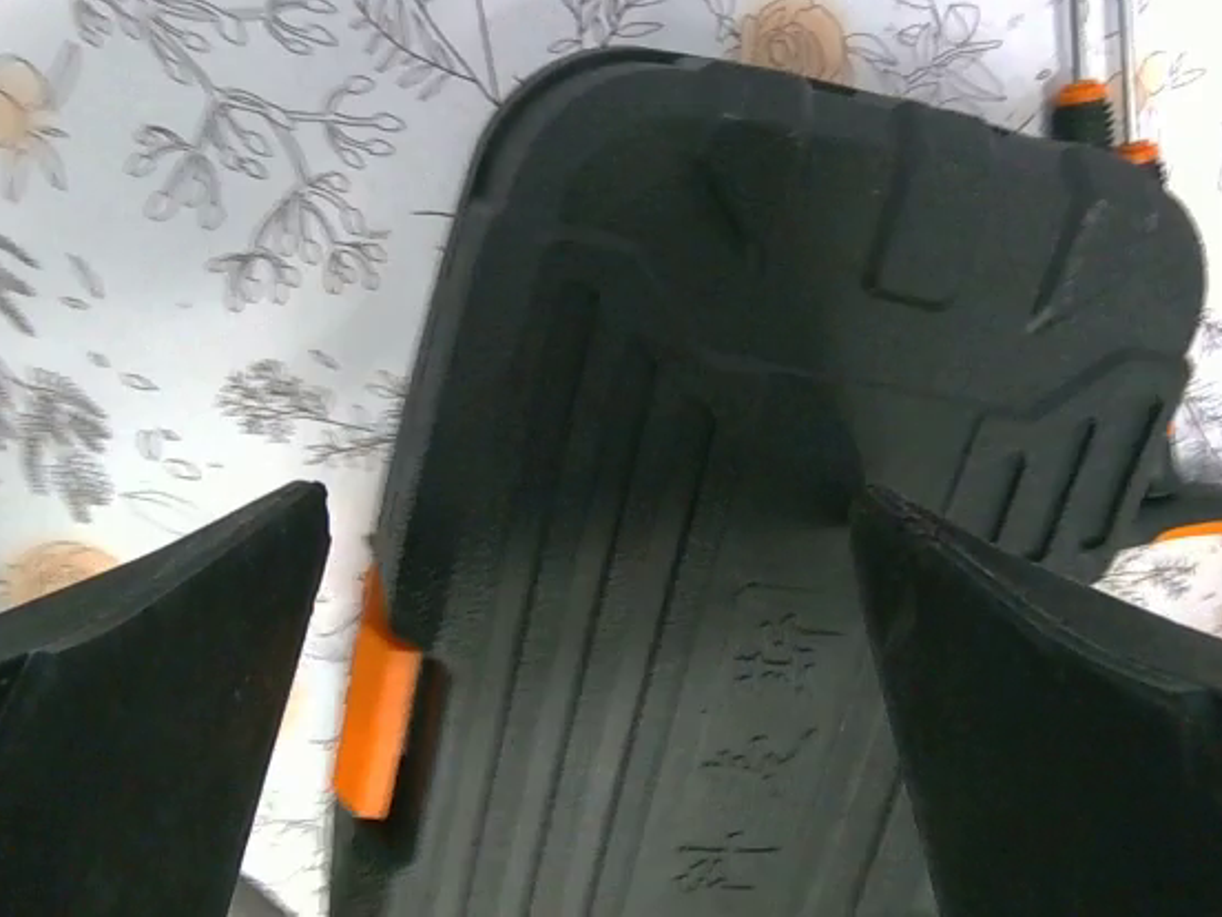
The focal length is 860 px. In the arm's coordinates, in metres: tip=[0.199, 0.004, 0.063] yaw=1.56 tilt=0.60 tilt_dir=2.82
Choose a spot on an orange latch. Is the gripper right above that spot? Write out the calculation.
Orange latch: at (386, 667)
Spot straight below the gripper: (584, 504)
Gap right in the picture ≈ -0.036 m
Gap up in the picture ≈ -0.027 m
Picture right, in the arm's axes = (cos(yaw), sin(yaw)) = (cos(1.56), sin(1.56)) = (0.011, 1.000)
Picture up, in the arm's axes = (-sin(yaw), cos(yaw)) = (-1.000, 0.011)
Move = gap right * picture right + gap up * picture up = -0.036 * (0.011, 1.000) + (-0.027) * (-1.000, 0.011) = (0.027, -0.036) m
Target = tip + move = (0.199, 0.004) + (0.027, -0.036) = (0.226, -0.032) m
Distance to move = sqrt(0.027^2 + (-0.036)^2) = 0.045 m
Lined up (within 0.02 m)? 0.045 >= 0.02, so no
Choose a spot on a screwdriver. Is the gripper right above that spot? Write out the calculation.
Screwdriver: at (1079, 107)
Spot straight below the gripper: (584, 504)
Gap right in the picture ≈ 0.127 m
Gap up in the picture ≈ 0.067 m
Picture right, in the arm's axes = (cos(yaw), sin(yaw)) = (cos(1.56), sin(1.56)) = (0.011, 1.000)
Picture up, in the arm's axes = (-sin(yaw), cos(yaw)) = (-1.000, 0.011)
Move = gap right * picture right + gap up * picture up = 0.127 * (0.011, 1.000) + 0.067 * (-1.000, 0.011) = (-0.066, 0.128) m
Target = tip + move = (0.199, 0.004) + (-0.066, 0.128) = (0.133, 0.132) m
Distance to move = sqrt((-0.066)^2 + 0.128^2) = 0.144 m
Lined up (within 0.02 m)? 0.144 >= 0.02, so no
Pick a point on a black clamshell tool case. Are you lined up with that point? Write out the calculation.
Black clamshell tool case: at (740, 295)
Spot straight below the gripper: (584, 504)
Gap right in the picture ≈ 0.023 m
Gap up in the picture ≈ 0.037 m
Picture right, in the arm's axes = (cos(yaw), sin(yaw)) = (cos(1.56), sin(1.56)) = (0.011, 1.000)
Picture up, in the arm's axes = (-sin(yaw), cos(yaw)) = (-1.000, 0.011)
Move = gap right * picture right + gap up * picture up = 0.023 * (0.011, 1.000) + 0.037 * (-1.000, 0.011) = (-0.037, 0.023) m
Target = tip + move = (0.199, 0.004) + (-0.037, 0.023) = (0.162, 0.027) m
Distance to move = sqrt((-0.037)^2 + 0.023^2) = 0.044 m
Lined up (within 0.02 m)? 0.044 >= 0.02, so no
